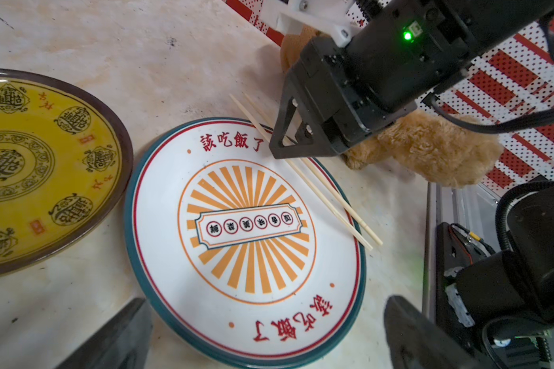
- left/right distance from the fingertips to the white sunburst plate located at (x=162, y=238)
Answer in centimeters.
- Looks like 7.1 centimetres to the left.
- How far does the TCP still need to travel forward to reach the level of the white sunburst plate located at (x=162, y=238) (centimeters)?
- Something like 7.8 centimetres.
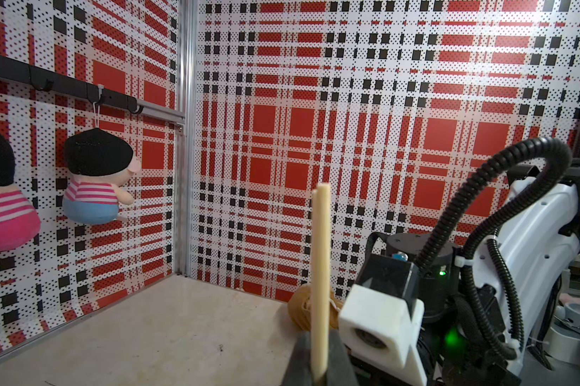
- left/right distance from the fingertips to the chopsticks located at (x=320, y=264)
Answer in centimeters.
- Looks like 0.1 centimetres to the right.
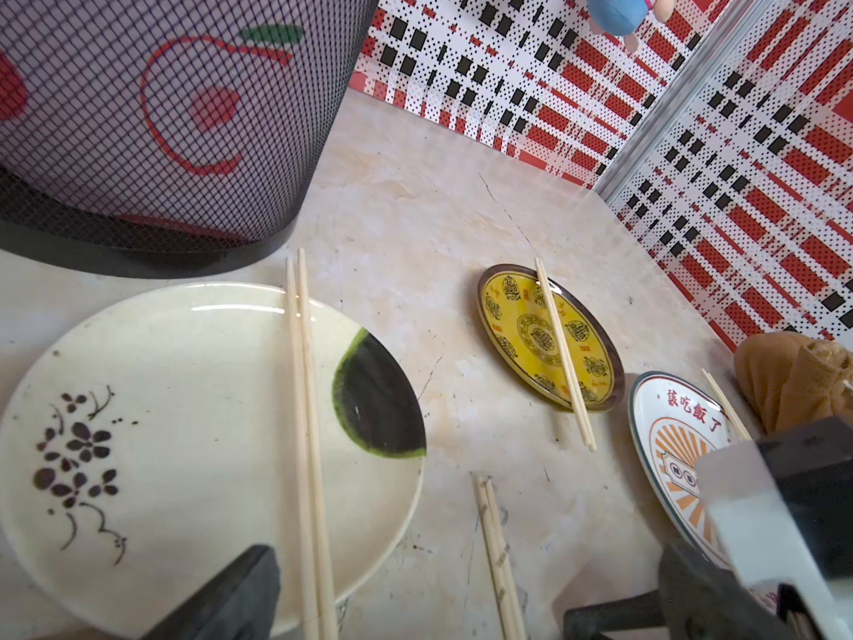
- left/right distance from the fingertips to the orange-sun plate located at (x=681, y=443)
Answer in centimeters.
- Looks like 19.0 centimetres to the right.
